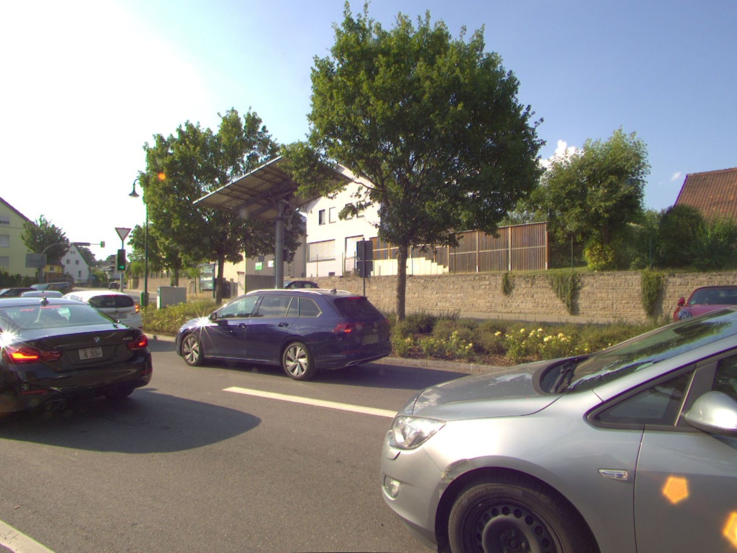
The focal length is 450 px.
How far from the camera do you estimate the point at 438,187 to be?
36.4ft

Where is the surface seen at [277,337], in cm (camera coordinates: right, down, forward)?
(-154, 99, 756)

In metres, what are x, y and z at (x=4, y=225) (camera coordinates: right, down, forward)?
(-48.02, -6.44, 57.26)

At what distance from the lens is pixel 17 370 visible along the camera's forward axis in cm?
436

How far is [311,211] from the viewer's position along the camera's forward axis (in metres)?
43.9

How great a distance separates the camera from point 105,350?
5.11m

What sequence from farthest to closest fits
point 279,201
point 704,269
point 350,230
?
point 350,230, point 704,269, point 279,201

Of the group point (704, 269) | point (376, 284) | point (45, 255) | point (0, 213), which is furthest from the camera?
point (0, 213)

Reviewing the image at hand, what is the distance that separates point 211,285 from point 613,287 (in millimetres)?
39593

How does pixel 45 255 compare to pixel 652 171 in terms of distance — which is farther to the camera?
pixel 45 255

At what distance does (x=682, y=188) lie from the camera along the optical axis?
124 ft

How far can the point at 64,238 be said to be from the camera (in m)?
52.7

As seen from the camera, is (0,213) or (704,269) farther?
(0,213)

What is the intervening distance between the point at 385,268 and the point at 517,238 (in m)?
10.5

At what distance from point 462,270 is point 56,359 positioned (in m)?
25.4

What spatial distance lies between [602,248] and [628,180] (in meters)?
3.26

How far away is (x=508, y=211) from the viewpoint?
10.9 meters

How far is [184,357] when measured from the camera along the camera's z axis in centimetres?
876

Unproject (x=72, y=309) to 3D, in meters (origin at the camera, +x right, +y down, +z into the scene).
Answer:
(-4.29, 0.46, 6.32)

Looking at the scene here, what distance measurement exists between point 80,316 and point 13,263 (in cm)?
6808

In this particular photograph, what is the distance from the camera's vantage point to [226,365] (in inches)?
341

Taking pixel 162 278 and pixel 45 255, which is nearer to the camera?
pixel 45 255

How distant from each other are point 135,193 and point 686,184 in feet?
134
